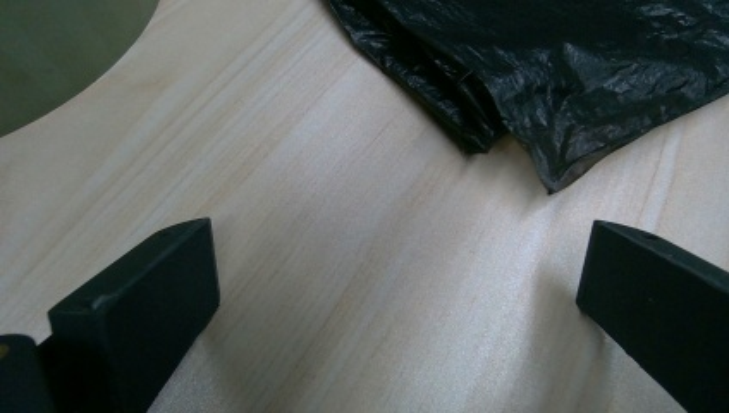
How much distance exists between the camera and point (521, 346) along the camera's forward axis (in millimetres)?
91

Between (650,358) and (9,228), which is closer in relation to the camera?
(650,358)

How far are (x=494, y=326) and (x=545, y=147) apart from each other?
0.180ft

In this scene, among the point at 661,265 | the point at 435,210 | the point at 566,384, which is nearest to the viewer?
the point at 661,265

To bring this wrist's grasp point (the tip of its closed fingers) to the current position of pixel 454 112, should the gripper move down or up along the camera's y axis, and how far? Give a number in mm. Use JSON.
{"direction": "up", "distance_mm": 38}

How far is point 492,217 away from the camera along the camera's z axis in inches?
4.21

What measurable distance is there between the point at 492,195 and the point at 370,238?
39 mm

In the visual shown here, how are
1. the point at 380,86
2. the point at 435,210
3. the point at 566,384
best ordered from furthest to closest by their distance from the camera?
the point at 380,86, the point at 435,210, the point at 566,384

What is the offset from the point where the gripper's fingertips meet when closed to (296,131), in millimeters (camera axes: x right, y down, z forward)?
(-31, -32, 7)

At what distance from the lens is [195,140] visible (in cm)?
11.9

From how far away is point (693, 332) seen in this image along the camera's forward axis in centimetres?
6.0

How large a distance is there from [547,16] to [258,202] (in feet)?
0.40

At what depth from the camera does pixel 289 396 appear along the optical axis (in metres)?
0.09

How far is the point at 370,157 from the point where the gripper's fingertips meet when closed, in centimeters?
2.4

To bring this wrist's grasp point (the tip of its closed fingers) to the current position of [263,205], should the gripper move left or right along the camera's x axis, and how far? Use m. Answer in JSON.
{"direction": "left", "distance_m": 0.039}

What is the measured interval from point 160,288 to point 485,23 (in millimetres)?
132

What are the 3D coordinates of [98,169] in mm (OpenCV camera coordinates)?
(-82, -11, 114)

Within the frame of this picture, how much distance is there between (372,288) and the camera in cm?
9.8

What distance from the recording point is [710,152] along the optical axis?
118 mm

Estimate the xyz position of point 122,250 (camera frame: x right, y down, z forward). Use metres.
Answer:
(-0.066, 0.012, 0.102)

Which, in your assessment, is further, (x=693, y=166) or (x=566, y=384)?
(x=693, y=166)

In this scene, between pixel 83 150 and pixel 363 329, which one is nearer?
pixel 363 329

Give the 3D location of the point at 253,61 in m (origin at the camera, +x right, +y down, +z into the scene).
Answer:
(-0.040, -0.053, 0.134)

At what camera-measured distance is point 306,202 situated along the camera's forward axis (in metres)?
0.11

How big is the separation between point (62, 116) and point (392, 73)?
0.366ft

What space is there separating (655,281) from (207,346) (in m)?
0.10

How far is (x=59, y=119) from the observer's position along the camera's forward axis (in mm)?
122
